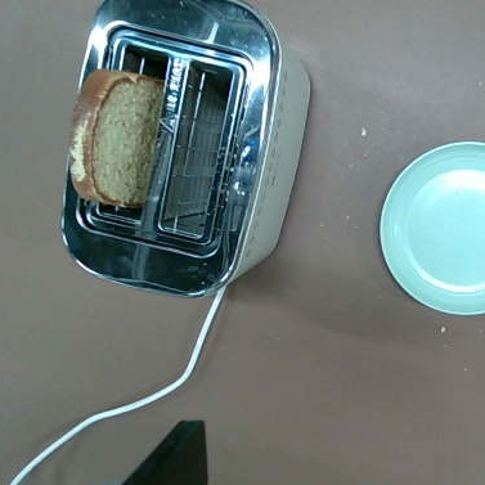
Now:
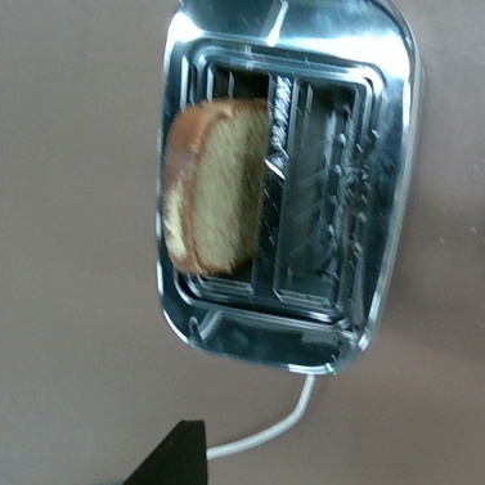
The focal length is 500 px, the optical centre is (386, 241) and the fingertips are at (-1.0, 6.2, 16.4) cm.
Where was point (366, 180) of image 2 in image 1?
[236, 142]
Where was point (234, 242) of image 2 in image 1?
[131, 186]
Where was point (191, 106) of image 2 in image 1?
[103, 70]
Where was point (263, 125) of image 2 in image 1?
[162, 96]
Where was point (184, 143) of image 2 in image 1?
[93, 93]
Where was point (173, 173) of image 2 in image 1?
[81, 114]
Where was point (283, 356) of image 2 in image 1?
[161, 280]
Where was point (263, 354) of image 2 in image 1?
[144, 277]
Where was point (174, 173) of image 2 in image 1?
[82, 114]
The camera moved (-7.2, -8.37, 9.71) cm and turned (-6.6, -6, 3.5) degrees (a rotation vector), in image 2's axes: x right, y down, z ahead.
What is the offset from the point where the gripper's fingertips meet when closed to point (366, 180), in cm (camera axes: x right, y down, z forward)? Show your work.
In image 1: (236, 142)
Lens distortion: small
Corrected for the turn = (236, 142) rotated by (6.6, 6, -3.5) degrees = (281, 92)
Disparity in y = 92 - 180 = -88 px
Pixels from centre = 92 - 241 = -149 px
Depth = (focal length * move down - pixels from centre * move ahead) / disparity = (500 * (-8.37) - (-149) * 9.71) / (-88) = (-4185 - (-1446.79)) / (-88) = -2738.21 / (-88) = 31.1 cm
Right of the camera = (x - centre x) * depth / focal length = (366 - 386) * 31.1 / 500 = -1.2 cm
Down from the camera = (y - centre y) * depth / focal length = (180 - 241) * 31.1 / 500 = -3.8 cm
From the fingertips = (right, down, depth) - fingertips = (-1.2, -3.8, 31.1) - (-1.0, 6.2, 16.4) = (-0.2, -10.0, 14.7) cm
Between the fingers? no
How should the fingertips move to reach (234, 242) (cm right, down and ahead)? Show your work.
In image 1: (131, 186)
Lens distortion: small
Corrected for the turn = (131, 186) rotated by (6.6, 6, -3.5) degrees = (186, 144)
Disparity in y = 144 - 242 = -98 px
Pixels from centre = 144 - 241 = -97 px
Depth = (focal length * move down - pixels from centre * move ahead) / disparity = (500 * (-8.37) - (-97) * 9.71) / (-98) = (-4185 - (-941.87)) / (-98) = -3243.13 / (-98) = 33.1 cm
Right of the camera = (x - centre x) * depth / focal length = (234 - 386) * 33.1 / 500 = -10.1 cm
Down from the camera = (y - centre y) * depth / focal length = (242 - 241) * 33.1 / 500 = 0.1 cm
From the fingertips = (right, down, depth) - fingertips = (-10.1, 0.1, 33.1) - (-1.0, 6.2, 16.4) = (-9.1, -6.1, 16.7) cm
Between the fingers? no
